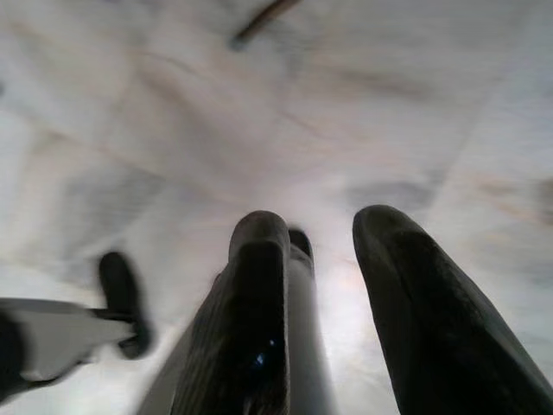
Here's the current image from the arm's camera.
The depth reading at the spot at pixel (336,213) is 62.2 cm.
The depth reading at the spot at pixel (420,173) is 62.1 cm.
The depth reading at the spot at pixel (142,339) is 56.1 cm.
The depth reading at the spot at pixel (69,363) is 39.5 cm.
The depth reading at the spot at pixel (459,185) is 62.1 cm.
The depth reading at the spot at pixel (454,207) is 62.0 cm.
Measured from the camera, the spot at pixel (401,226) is 8.2 cm away.
